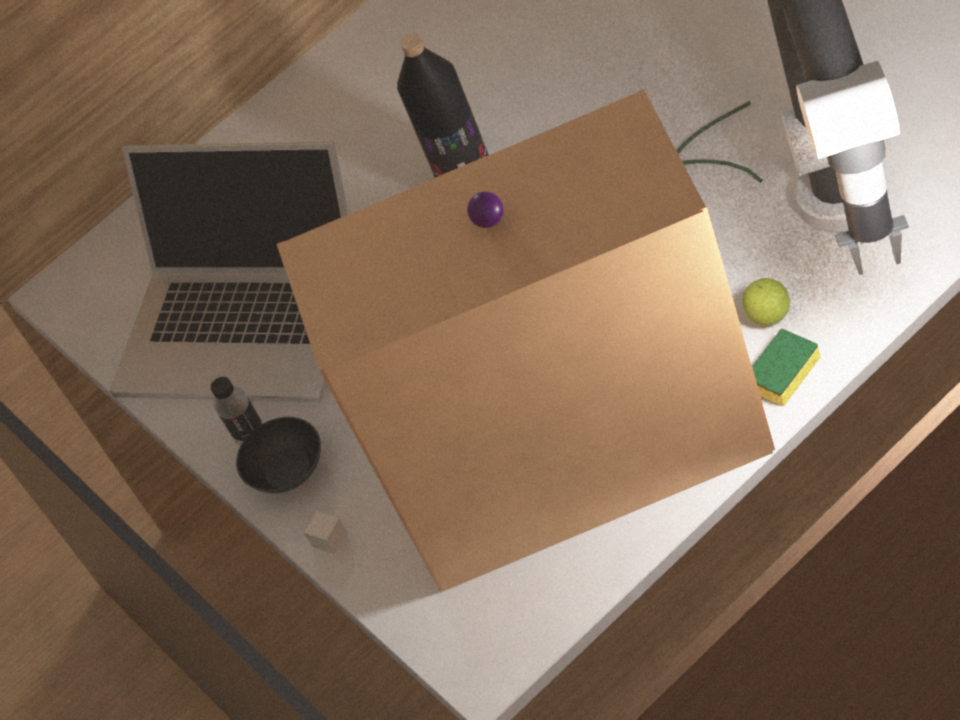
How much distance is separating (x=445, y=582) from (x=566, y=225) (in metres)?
0.58

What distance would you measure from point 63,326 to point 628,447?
1020mm

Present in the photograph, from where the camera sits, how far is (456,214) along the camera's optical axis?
8.623 feet

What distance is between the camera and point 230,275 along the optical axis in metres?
3.35

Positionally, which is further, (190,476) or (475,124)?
(190,476)

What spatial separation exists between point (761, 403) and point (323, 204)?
2.519 ft

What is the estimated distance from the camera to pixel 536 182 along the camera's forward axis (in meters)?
2.62

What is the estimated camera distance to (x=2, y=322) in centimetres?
443.2

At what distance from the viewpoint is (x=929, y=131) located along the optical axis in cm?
316.6

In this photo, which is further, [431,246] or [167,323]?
[167,323]

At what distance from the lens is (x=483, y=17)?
3.55 meters

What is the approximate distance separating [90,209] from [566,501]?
104.1 centimetres

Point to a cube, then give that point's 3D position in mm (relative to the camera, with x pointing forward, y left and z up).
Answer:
(325, 532), at (2981, 207, -232)

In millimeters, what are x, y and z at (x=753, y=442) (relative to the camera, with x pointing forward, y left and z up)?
(2881, -355, -107)

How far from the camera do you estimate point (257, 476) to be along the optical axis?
10.175 ft

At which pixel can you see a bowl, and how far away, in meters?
[279,455], 3.123 meters

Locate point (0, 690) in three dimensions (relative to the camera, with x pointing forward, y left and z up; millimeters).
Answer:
(3895, 841, -580)

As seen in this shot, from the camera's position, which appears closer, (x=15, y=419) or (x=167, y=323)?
(x=15, y=419)

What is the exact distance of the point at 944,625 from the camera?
2.85 metres
